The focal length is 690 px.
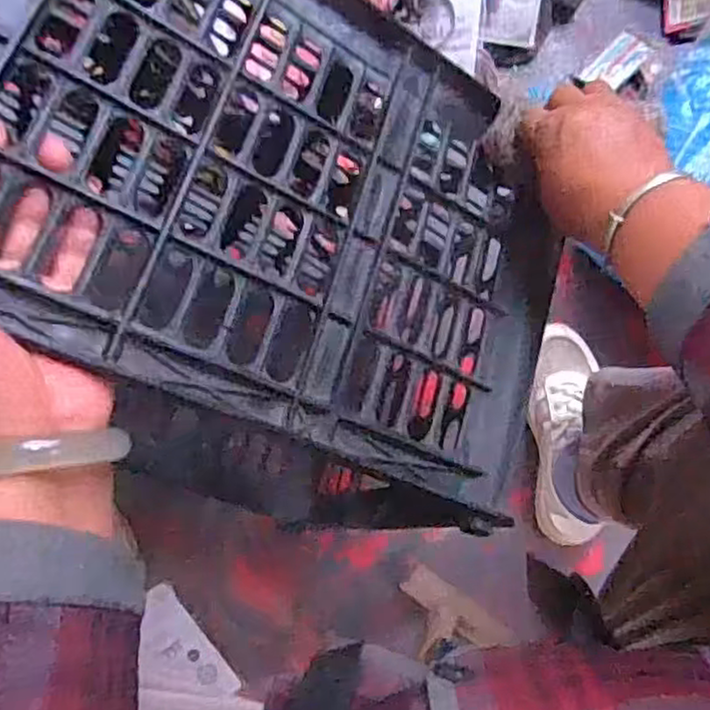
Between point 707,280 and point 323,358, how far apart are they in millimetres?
197

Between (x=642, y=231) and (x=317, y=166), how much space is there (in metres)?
0.18

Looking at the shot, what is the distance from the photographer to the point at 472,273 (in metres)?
0.43

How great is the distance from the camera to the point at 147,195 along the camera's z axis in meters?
0.35

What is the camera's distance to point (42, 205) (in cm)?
33.9

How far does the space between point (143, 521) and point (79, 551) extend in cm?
49.9

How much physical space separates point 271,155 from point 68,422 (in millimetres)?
179

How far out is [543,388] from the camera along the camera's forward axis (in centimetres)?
73.1

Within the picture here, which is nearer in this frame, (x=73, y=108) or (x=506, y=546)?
(x=73, y=108)

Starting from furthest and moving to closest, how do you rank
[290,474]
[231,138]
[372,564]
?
[372,564] > [290,474] > [231,138]

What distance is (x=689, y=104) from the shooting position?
2.104 ft

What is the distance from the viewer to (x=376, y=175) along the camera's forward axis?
1.366 feet

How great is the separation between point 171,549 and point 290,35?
0.55m

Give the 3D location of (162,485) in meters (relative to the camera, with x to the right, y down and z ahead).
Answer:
(-0.202, 0.143, 0.763)

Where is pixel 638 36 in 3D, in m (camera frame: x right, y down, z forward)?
(0.337, -0.375, 0.798)

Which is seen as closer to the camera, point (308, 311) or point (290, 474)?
point (308, 311)

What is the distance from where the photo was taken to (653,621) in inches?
14.38

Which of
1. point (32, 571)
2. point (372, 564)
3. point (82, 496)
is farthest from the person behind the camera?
point (372, 564)

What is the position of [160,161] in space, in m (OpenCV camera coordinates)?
(-0.093, -0.093, 0.360)

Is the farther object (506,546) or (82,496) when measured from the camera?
(506,546)

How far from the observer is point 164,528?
0.76m

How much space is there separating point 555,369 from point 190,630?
0.50m

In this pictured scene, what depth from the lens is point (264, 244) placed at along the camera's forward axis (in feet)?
1.23
